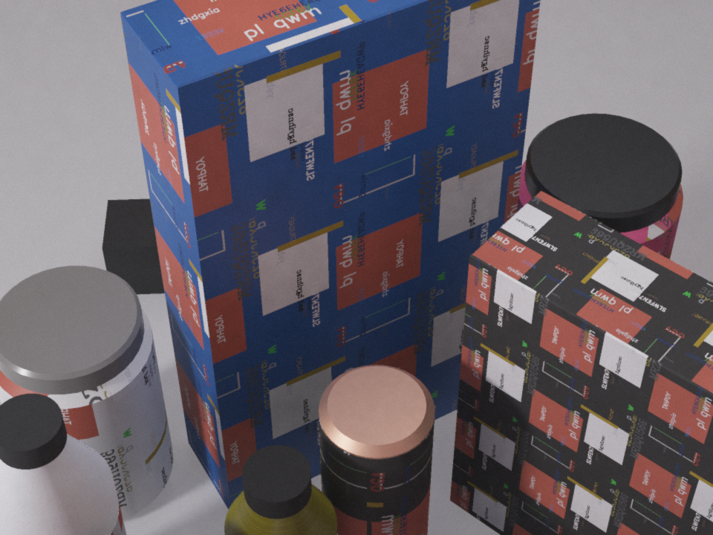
From the camera's viewpoint, the closer of the point at [492, 174] and the point at [157, 88] is the point at [157, 88].
The box located at [321, 195] is at a depth of 60.2 cm.
As the crow flies, the jar located at [91, 371] to the box located at [321, 195] is 14.1 cm.
The straight-line distance between the point at [157, 88] and the point at [492, 174] is 18.4 cm.
Measured point to point, the point at [229, 122] and the point at [539, 271] are 15.1 cm apart.
